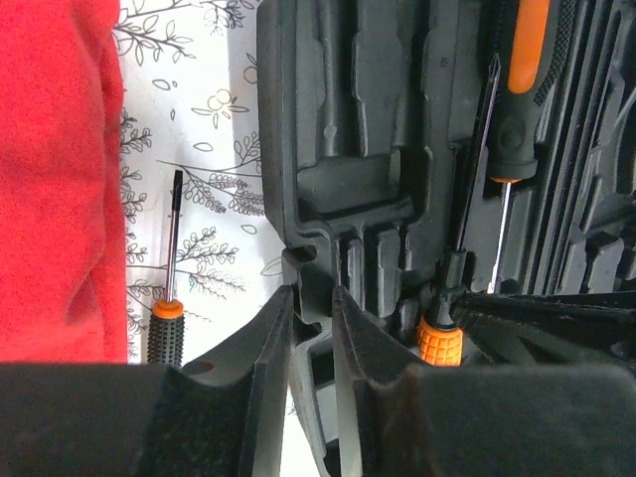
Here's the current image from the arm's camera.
direct distance the point at (25, 80)–the point at (608, 104) (mm) = 237
the point at (25, 80) depth from viewpoint (mm) = 87
camera proximity the point at (608, 104) vs the point at (189, 205) = point at (189, 205)
camera-nearest of the point at (492, 308) and the point at (263, 116) = point at (263, 116)
the point at (568, 153)/the point at (104, 268) closer to camera = point at (104, 268)
the point at (568, 153) → the point at (189, 205) length (mm) = 178
